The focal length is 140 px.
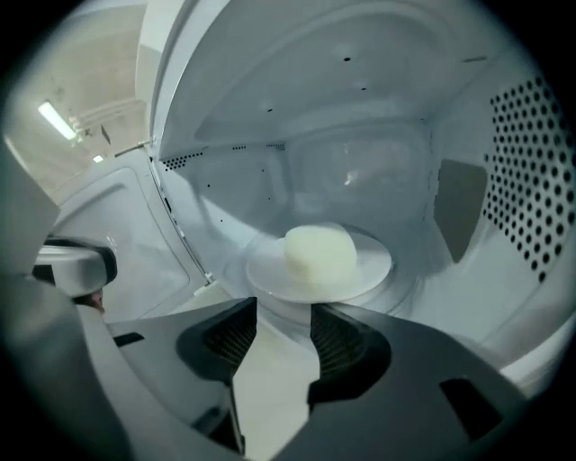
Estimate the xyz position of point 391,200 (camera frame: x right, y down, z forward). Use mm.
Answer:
(186, -55, 209)

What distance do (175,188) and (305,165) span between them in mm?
256

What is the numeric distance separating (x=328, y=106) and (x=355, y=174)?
0.128 m

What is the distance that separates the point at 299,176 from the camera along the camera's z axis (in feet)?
1.033

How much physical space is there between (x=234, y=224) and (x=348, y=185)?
23.4 centimetres

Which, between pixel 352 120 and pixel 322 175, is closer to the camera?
pixel 352 120

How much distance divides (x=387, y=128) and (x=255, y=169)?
252 millimetres

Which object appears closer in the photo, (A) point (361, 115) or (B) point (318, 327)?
(B) point (318, 327)

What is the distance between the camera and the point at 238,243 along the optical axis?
0.785 ft

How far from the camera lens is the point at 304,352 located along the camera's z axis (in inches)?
4.67

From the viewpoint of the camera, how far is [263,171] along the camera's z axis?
0.895 ft

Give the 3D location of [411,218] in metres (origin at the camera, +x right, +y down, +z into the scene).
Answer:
(0.216, -0.021, 0.190)

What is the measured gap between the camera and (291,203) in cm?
34.1

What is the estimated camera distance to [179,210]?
157mm

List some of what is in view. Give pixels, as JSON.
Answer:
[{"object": "white plate", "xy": [369, 275]}]

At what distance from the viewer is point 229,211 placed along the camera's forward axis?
0.747 feet

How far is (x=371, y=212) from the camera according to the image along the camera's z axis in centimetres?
24.1

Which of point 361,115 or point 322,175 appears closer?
point 361,115
